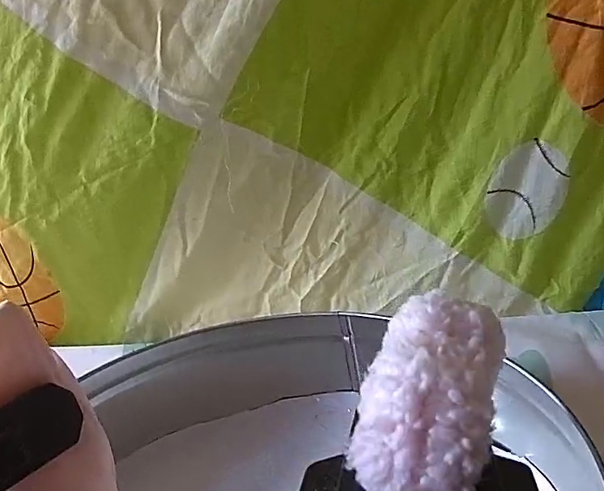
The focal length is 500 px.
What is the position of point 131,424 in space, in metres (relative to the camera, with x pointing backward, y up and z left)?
(-0.269, -0.101, 0.105)

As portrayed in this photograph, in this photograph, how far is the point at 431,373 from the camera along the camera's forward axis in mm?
96

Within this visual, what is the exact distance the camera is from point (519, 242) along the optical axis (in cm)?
32.6

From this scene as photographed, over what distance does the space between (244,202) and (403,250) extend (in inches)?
4.74

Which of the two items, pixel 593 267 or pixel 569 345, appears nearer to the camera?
pixel 569 345

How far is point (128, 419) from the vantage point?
10.52 inches

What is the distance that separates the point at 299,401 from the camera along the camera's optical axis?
0.938ft

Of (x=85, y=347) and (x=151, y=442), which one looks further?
(x=85, y=347)

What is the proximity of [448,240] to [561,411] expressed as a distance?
197mm

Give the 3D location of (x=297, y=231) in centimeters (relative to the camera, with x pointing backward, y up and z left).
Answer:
(-36.7, 1.0, 0.3)

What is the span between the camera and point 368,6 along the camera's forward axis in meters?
0.292

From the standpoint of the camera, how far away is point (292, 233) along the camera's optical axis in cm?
36.8

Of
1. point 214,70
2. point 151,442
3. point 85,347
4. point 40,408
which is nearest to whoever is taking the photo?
point 40,408

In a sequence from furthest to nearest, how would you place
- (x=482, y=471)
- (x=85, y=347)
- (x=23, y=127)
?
(x=85, y=347)
(x=23, y=127)
(x=482, y=471)

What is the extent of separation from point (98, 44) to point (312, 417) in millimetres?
286

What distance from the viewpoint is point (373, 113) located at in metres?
0.325

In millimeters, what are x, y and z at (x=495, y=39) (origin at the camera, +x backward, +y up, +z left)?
(-288, 138, -119)

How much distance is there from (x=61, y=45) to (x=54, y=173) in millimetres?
97

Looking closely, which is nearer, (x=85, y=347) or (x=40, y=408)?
(x=40, y=408)

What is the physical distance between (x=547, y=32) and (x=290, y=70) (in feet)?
0.557

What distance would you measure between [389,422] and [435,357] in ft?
0.056

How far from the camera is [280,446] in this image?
25.7 cm

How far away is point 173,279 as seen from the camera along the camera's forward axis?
39.7cm
